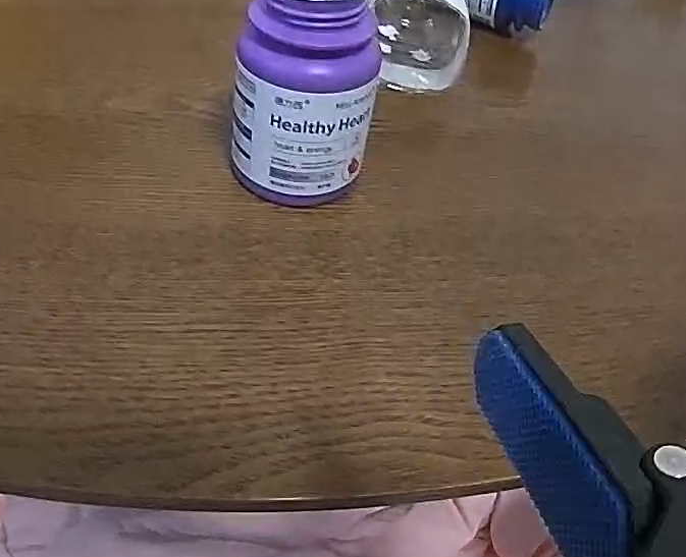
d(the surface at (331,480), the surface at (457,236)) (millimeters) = 134
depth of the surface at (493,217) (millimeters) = 306
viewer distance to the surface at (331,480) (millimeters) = 207
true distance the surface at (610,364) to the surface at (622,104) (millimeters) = 229
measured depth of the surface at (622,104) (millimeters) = 404
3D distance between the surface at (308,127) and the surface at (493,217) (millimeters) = 109
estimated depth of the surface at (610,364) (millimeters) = 257
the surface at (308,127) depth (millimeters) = 253
